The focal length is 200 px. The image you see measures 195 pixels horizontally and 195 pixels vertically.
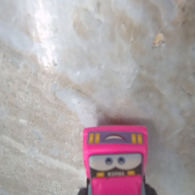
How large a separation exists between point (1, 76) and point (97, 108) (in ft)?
0.157

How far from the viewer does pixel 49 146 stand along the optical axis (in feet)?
0.393

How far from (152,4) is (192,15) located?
0.016m

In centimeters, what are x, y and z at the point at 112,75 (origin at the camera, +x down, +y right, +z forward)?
(-0.9, 0.7, 8.8)

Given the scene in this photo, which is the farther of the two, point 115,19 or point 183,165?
point 183,165

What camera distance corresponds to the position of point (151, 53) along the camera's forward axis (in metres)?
0.080

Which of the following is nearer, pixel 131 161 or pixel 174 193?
pixel 131 161

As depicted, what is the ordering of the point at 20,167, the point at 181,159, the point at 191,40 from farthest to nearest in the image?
the point at 20,167 → the point at 181,159 → the point at 191,40

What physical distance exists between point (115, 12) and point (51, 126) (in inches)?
2.59

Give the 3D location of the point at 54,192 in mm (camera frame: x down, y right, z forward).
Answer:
(62, -29, 145)

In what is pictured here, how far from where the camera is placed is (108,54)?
0.274 ft

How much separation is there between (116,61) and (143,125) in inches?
1.43

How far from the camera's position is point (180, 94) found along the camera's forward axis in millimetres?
88

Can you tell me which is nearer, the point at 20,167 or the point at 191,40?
the point at 191,40

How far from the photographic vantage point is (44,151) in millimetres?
123

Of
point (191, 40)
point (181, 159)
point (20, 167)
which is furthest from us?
point (20, 167)

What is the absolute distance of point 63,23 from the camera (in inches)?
3.11

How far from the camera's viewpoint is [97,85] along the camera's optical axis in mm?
92

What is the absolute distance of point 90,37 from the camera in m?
0.080

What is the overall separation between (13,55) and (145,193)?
80mm

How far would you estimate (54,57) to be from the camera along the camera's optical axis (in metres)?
0.088

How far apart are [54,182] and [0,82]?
0.073 m

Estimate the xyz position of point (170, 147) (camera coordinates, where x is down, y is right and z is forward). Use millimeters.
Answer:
(26, 40, 107)
